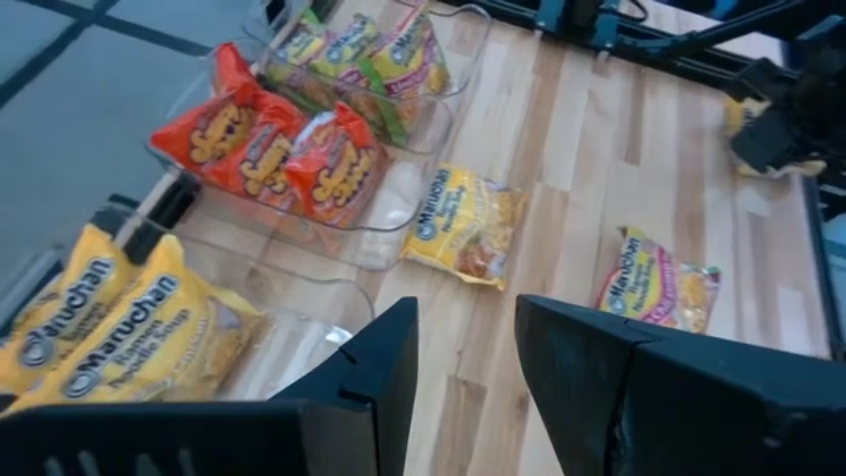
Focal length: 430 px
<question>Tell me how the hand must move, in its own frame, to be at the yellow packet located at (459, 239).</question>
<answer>Right: 0.022 m / down: 0.093 m / forward: 0.320 m.</answer>
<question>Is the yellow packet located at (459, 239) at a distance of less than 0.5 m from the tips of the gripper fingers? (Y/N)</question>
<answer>Y.</answer>
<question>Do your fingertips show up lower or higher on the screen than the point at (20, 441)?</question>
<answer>Higher.</answer>
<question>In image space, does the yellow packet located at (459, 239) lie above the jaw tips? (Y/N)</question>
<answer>Y.</answer>
